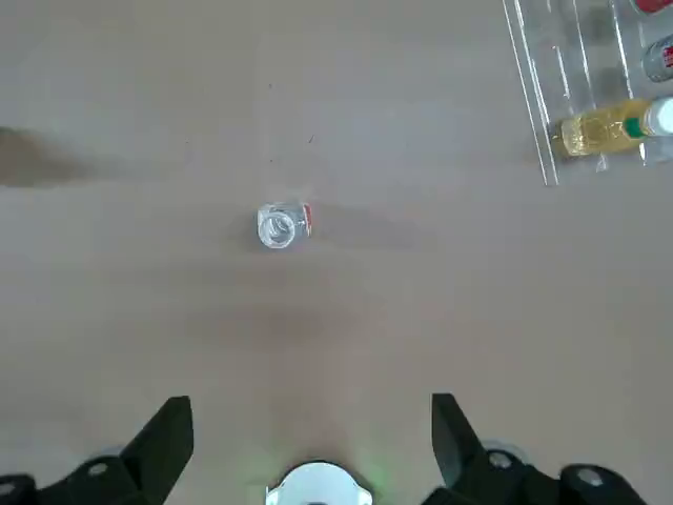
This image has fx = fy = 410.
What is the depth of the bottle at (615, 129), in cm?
52.8
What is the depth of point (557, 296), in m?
0.673
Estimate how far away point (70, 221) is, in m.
0.649
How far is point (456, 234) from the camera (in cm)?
65.7
